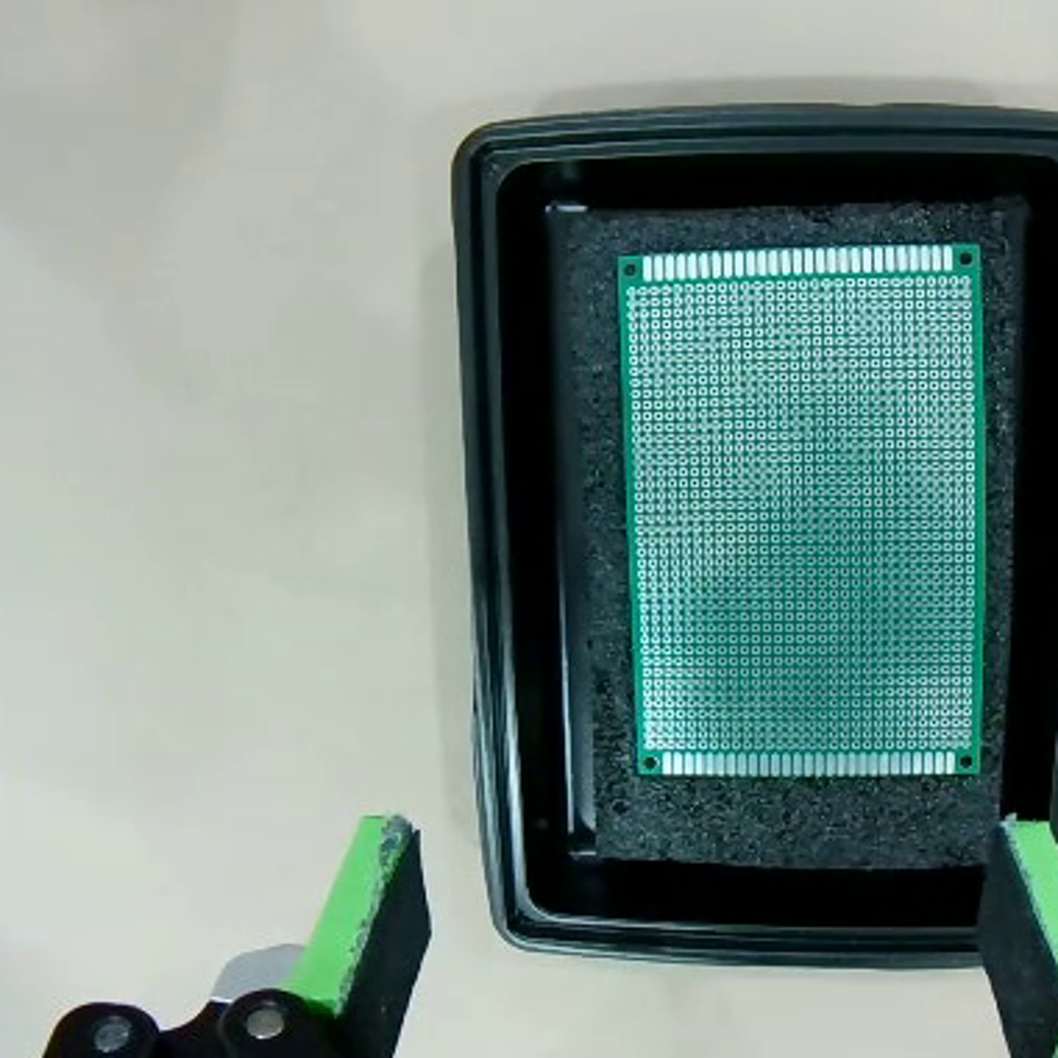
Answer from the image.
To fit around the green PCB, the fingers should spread 7.8 centimeters.
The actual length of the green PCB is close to 11.8 centimeters.
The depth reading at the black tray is 21.4 centimeters.
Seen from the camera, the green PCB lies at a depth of 21.8 centimeters.
